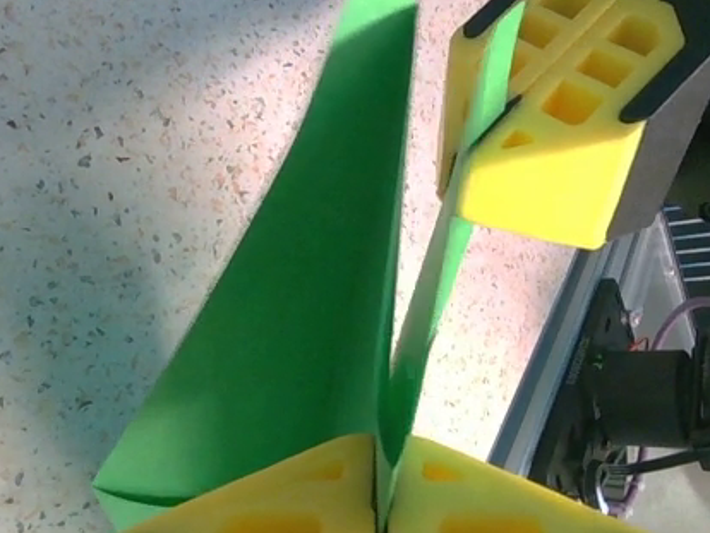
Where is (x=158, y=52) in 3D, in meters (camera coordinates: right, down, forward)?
(-0.062, -0.067, 0.207)

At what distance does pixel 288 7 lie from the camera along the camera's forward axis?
258mm

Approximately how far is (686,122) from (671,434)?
319 mm

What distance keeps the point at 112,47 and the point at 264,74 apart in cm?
6.3

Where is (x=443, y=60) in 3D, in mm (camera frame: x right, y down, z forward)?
(47, -111, 352)

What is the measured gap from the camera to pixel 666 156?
14.7 centimetres

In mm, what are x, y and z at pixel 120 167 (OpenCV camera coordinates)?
(-68, -29, 194)

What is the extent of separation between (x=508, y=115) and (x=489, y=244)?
241 millimetres

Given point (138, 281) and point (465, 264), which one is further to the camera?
point (465, 264)

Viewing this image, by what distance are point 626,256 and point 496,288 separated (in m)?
0.257

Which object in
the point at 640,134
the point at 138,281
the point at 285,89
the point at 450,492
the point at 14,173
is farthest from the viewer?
the point at 285,89

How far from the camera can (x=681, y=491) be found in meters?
0.593

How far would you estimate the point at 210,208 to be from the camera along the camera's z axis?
219mm

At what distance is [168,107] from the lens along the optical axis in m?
0.209

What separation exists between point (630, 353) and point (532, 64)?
34.9 centimetres

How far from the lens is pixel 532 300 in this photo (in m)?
0.414

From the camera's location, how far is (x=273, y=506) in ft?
0.237

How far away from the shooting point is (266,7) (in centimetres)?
24.7

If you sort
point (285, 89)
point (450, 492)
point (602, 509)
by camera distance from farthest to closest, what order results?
point (602, 509) > point (285, 89) > point (450, 492)

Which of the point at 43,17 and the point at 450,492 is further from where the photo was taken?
the point at 43,17

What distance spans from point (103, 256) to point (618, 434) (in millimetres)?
358

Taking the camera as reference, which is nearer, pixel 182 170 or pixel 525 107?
pixel 525 107

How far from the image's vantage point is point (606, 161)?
0.435 ft
